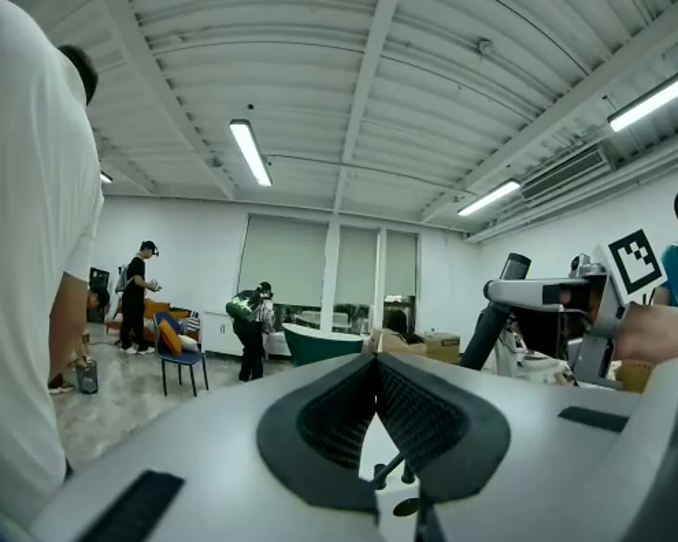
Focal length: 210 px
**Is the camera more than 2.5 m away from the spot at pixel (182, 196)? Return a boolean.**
True

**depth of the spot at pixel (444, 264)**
Roughly 3.85 m from the viewpoint.

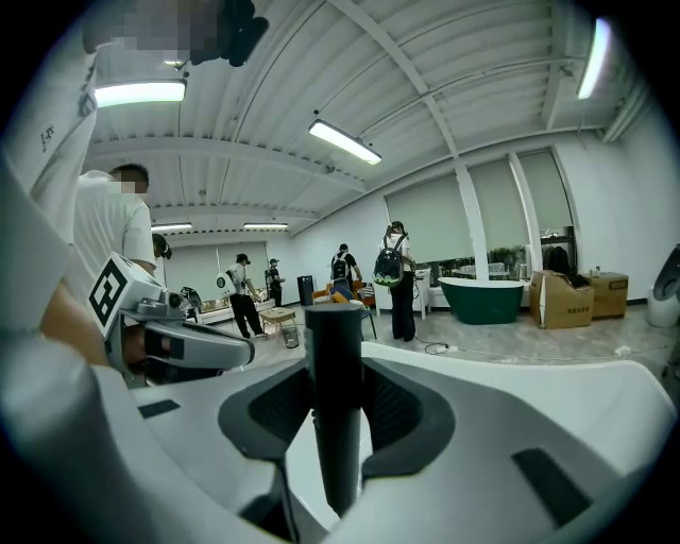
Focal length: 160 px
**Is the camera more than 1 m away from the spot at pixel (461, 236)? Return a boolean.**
True

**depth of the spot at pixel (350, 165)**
Roughly 2.44 m from the viewpoint.

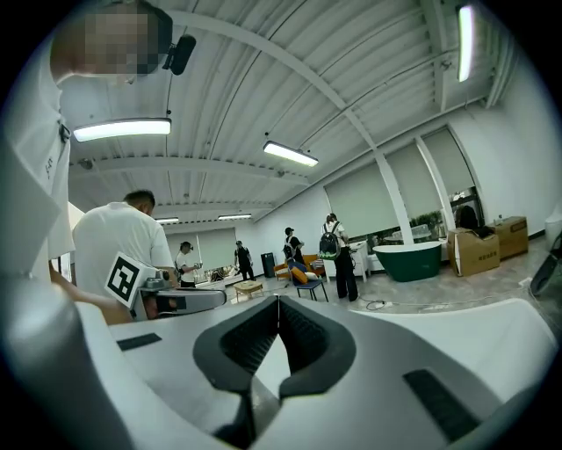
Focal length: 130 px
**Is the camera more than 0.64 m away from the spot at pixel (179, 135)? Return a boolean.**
True

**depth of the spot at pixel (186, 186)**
Roughly 2.42 m from the viewpoint.

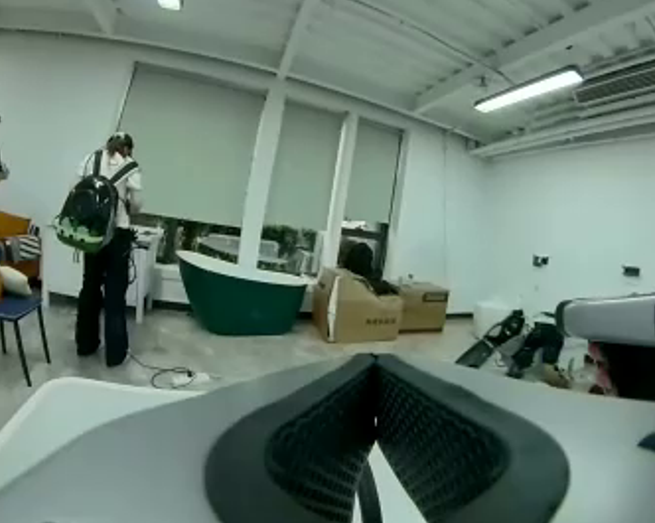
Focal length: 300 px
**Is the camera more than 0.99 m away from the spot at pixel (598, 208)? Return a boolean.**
True

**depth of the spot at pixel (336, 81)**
Roughly 2.91 m from the viewpoint.

